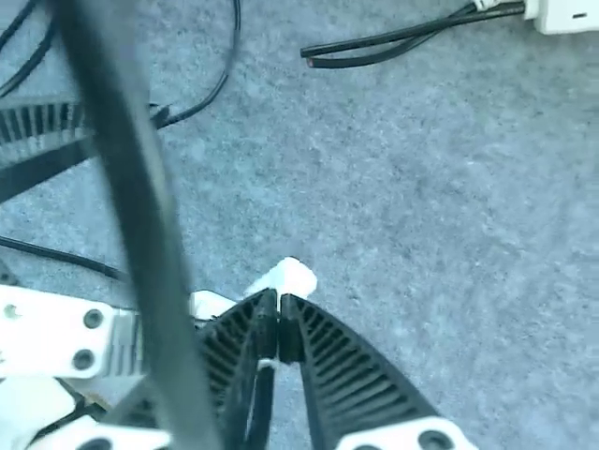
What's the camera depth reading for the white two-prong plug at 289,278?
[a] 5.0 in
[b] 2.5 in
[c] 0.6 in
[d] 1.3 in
[a] 5.0 in
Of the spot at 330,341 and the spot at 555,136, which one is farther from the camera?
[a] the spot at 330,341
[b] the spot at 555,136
[b] the spot at 555,136
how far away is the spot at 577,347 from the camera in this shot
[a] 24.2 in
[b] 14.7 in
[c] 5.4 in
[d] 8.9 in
[d] 8.9 in
